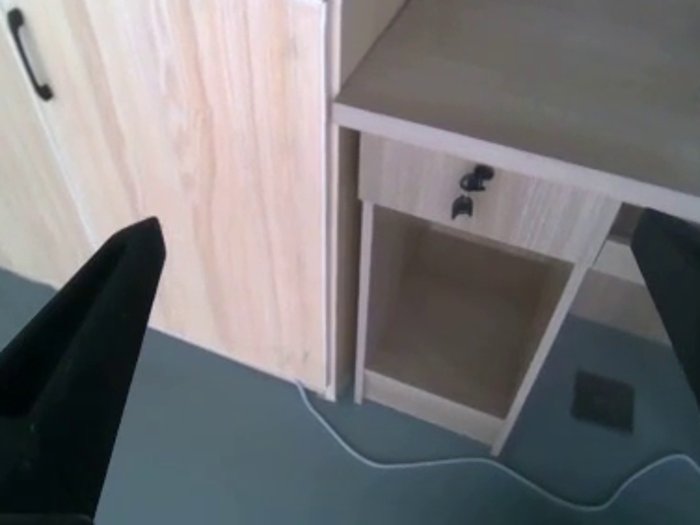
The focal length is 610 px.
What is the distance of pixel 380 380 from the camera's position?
94.7 cm

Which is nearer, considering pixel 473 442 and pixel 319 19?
pixel 319 19

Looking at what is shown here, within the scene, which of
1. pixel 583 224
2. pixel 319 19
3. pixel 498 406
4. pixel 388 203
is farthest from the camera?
pixel 498 406

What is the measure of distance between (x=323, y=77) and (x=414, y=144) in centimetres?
10.5

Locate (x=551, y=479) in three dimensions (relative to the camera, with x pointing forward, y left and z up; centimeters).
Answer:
(94.5, -30.8, -33.3)

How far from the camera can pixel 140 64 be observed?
24.85 inches

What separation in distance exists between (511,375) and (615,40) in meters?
0.496

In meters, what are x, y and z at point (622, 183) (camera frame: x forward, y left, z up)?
(0.533, -0.235, 0.068)

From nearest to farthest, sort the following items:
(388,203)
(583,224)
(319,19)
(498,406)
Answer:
(319,19), (583,224), (388,203), (498,406)

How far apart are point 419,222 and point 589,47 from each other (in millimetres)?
389

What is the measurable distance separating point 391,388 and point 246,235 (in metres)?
0.357

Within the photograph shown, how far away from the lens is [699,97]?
0.608 meters

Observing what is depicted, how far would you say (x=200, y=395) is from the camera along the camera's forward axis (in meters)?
1.003

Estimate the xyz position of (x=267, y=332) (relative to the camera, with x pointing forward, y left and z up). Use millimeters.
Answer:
(898, 123, -103)

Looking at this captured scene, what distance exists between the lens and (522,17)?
692mm

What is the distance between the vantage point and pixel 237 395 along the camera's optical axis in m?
1.006

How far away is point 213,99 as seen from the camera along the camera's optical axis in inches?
24.76

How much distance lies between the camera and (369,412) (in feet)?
3.279

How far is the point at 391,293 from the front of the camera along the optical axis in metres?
0.932

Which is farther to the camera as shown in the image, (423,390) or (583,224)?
(423,390)

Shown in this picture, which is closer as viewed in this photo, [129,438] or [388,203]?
[388,203]

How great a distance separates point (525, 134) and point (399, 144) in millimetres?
117

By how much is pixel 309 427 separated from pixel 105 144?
1.734ft
